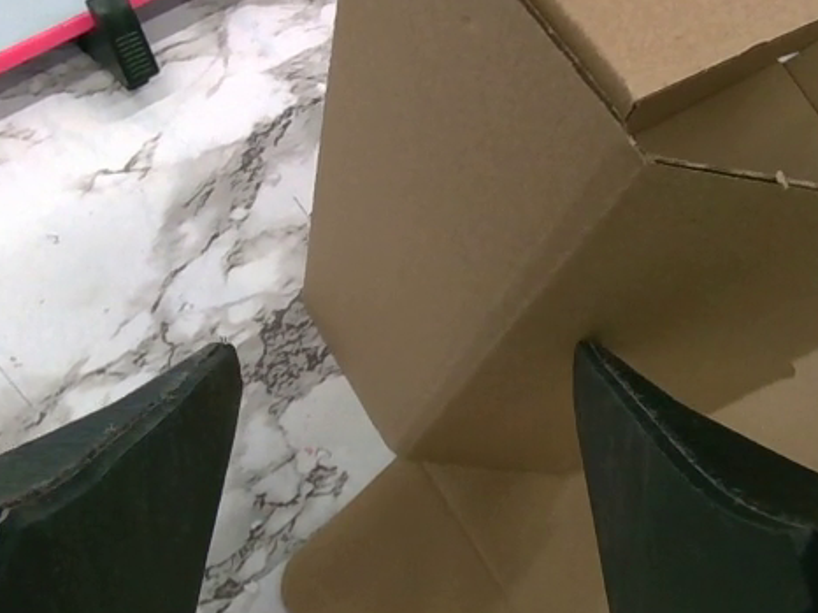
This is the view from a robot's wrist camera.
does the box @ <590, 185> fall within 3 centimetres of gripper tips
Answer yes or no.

No.

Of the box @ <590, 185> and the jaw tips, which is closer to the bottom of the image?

The jaw tips.

